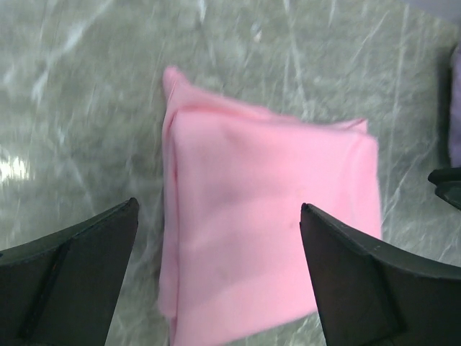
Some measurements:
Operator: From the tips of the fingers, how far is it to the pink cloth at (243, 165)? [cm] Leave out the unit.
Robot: 9.1
